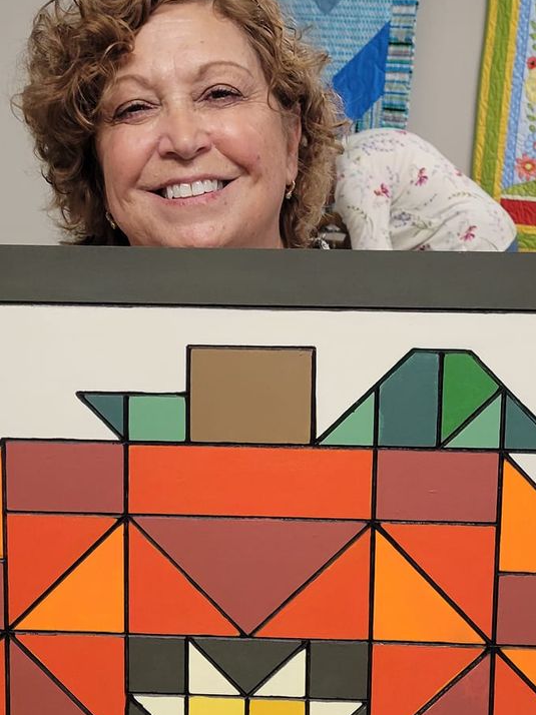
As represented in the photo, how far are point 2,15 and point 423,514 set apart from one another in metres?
2.70

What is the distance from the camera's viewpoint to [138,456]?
72cm

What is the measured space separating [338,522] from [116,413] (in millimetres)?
155

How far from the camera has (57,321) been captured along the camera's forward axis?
0.72m

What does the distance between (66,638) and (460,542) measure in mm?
258

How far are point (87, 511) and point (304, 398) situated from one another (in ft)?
0.51

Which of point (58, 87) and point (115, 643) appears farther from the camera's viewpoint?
point (58, 87)

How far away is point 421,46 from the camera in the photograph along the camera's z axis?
4266mm

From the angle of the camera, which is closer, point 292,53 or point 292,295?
point 292,295

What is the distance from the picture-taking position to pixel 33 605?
73 cm

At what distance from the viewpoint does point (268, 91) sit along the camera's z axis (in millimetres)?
1089

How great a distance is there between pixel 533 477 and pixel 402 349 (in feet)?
0.37

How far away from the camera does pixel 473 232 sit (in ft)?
10.1

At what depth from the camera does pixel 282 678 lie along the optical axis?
2.35 feet

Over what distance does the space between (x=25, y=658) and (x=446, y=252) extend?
14.5 inches

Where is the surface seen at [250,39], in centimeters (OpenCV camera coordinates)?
(-1, -29, 108)

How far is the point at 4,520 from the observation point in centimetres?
73

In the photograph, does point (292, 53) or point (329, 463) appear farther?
point (292, 53)

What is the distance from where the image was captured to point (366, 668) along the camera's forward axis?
712 millimetres

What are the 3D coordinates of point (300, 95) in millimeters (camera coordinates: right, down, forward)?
(32, -252, 1144)

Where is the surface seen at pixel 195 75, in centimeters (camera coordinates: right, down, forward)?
(-6, -24, 104)
